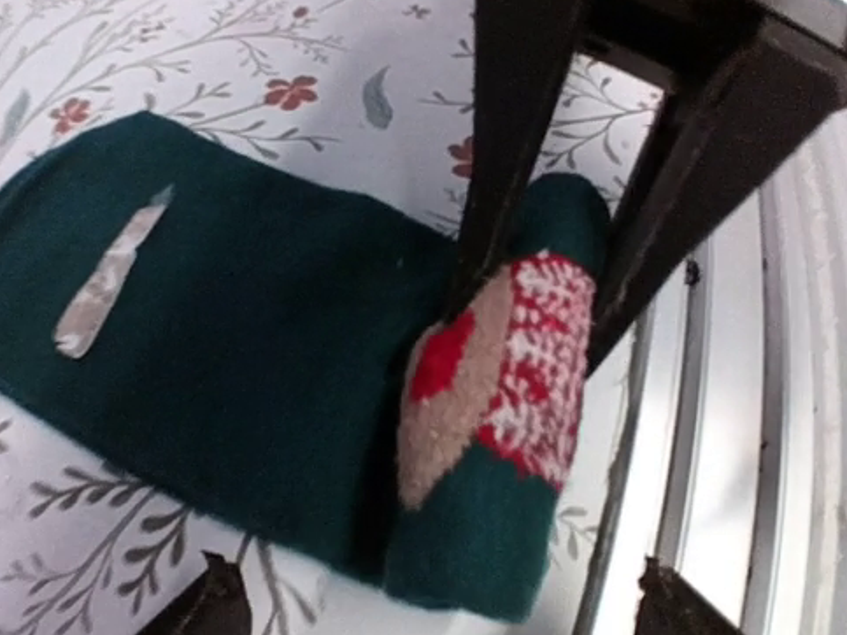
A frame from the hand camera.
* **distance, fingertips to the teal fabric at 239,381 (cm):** 6.3
